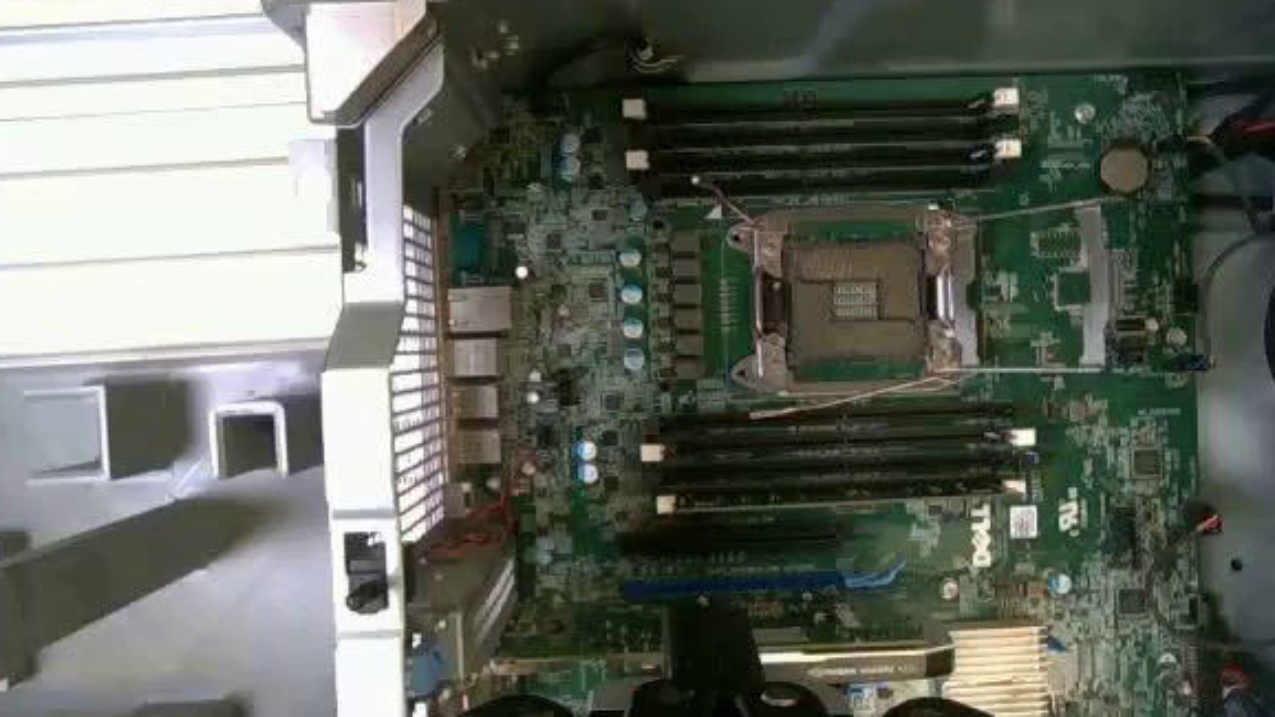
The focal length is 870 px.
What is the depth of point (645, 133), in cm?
34.7
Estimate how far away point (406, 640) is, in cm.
21.0
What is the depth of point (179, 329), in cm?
37.5
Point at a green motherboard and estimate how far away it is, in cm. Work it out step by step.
Location: (629, 212)
Endpoints: (502, 445), (1197, 429)
Size in pixels = sqrt((1197 - 502)^2 + (445 - 429)^2) = 695 px
Actual size: about 29.1 cm
Distance from the camera = focal length * actual size / size in pixels = 870 * 29.1 / 695 = 36.4 cm
